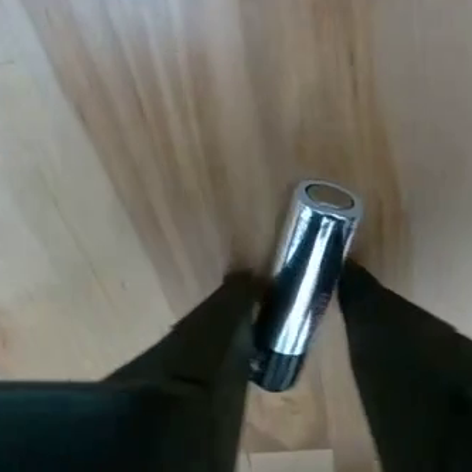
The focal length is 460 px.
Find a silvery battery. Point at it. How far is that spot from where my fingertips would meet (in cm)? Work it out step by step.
Where the fingertips would meet: pixel (299, 301), depth ≈ 11.0 cm
Silvery battery: pixel (305, 277), depth ≈ 8.1 cm
Forward = object depth - fingertip depth = 8.1 - 11.0 = -2.9 cm
Right of the fingertips ≈ -0.2 cm
Down from the fingertips ≈ -0.9 cm
Total distance = √(forward² + right² + down²) = √((-2.9)² + (-0.2)² + (-0.9)²) = 3.0 cm
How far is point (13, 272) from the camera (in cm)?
9.2
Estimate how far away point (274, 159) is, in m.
0.07
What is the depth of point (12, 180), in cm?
7.9
